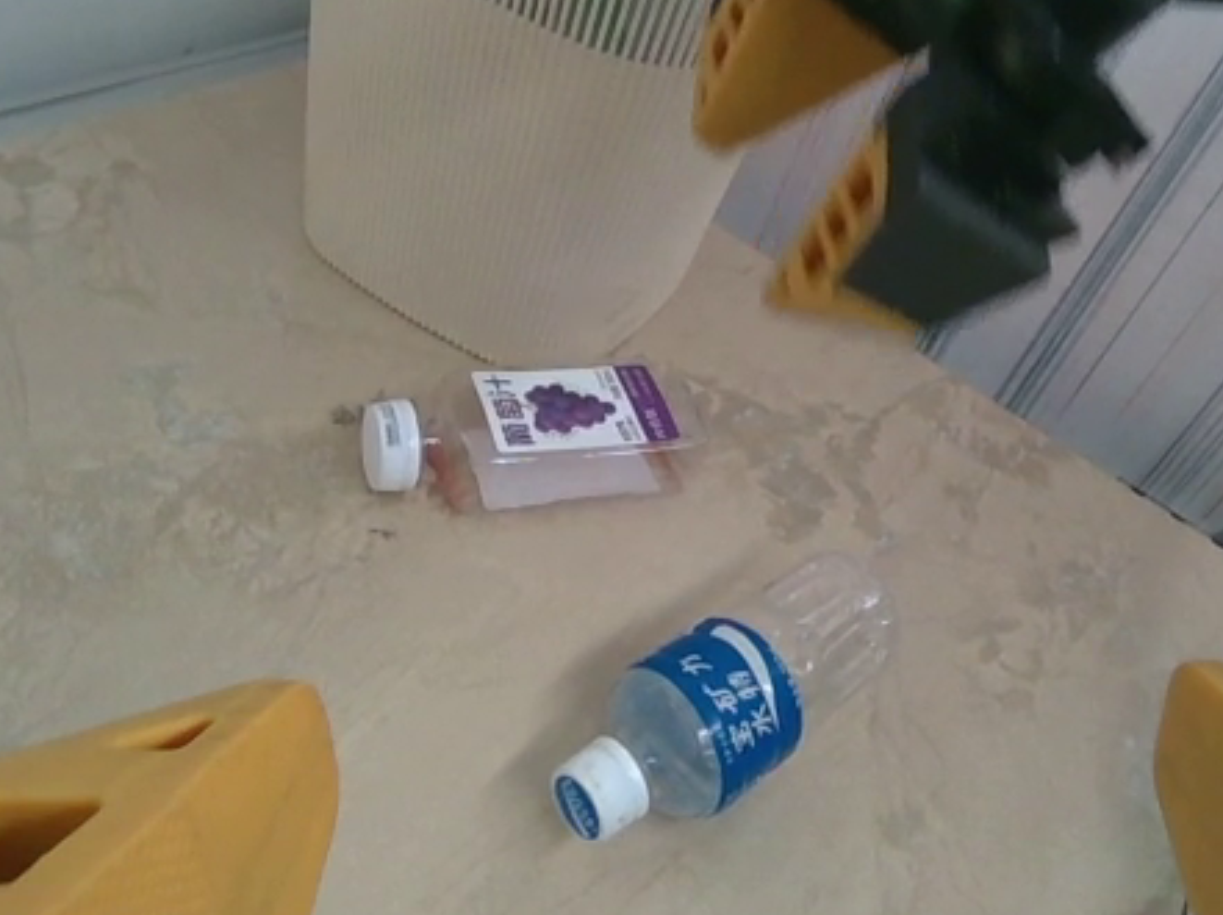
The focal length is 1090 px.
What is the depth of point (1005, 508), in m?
0.633
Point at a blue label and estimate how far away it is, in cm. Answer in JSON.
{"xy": [722, 664], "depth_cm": 40.5}
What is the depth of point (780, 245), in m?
0.836
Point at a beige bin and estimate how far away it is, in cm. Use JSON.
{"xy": [511, 184], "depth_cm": 49.4}
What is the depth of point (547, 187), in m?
0.496
